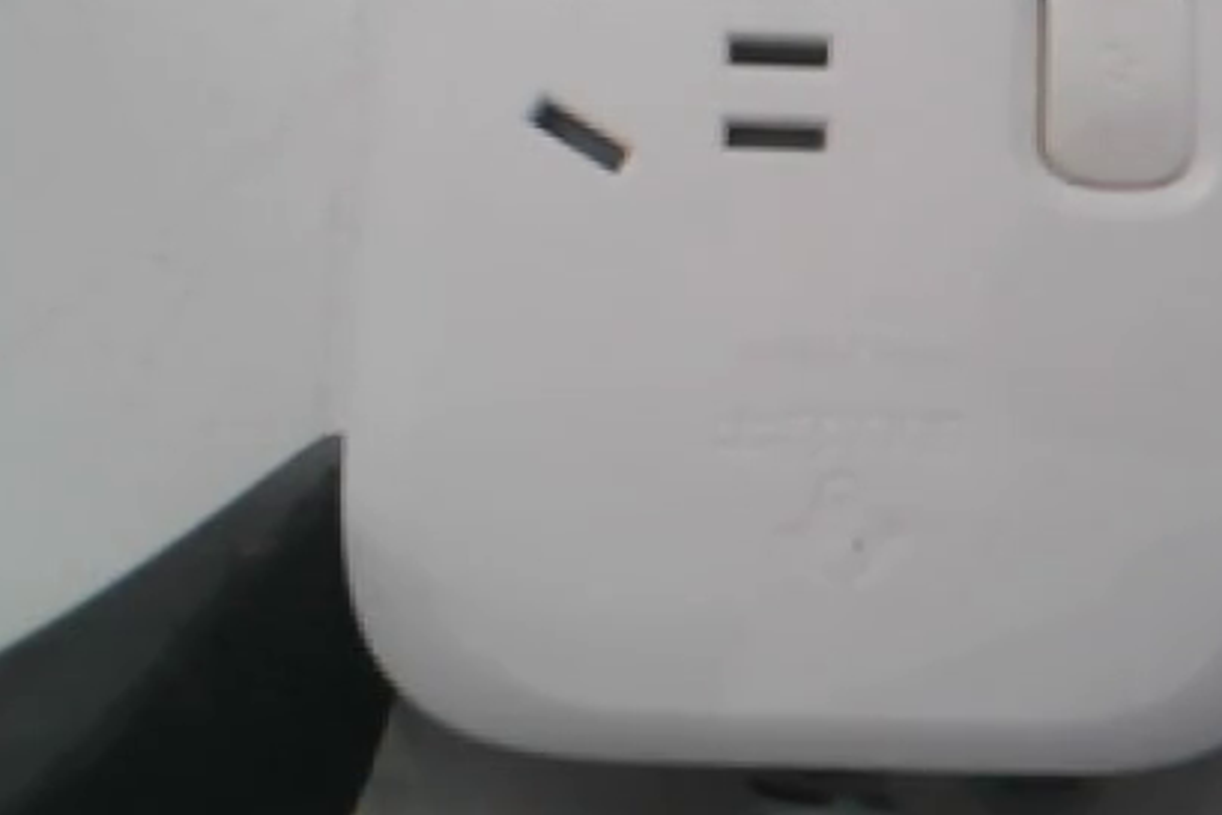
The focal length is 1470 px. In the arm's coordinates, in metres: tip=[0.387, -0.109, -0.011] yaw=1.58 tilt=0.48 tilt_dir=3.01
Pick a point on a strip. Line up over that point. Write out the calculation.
Strip: at (829, 303)
Going straight down, the gripper lands at: (842, 597)
Offset right in the picture ≈ -0.003 m
Offset up in the picture ≈ 0.022 m
Picture right, in the arm's axes = (cos(yaw), sin(yaw)) = (cos(1.58), sin(1.58)) = (-0.009, 1.000)
Picture up, in the arm's axes = (-sin(yaw), cos(yaw)) = (-1.000, -0.009)
Move = offset right × picture right + offset up × picture up = -0.003 × (-0.009, 1.000) + 0.022 × (-1.000, -0.009) = (-0.022, -0.003) m
New position = tip + move = (0.387, -0.109) + (-0.022, -0.003) = (0.365, -0.112) m
Length of the move = √((-0.022)² + (-0.003)²) = 0.022 m
Already lined up (within 0.02 m)? 0.022 ≥ 0.02, so no
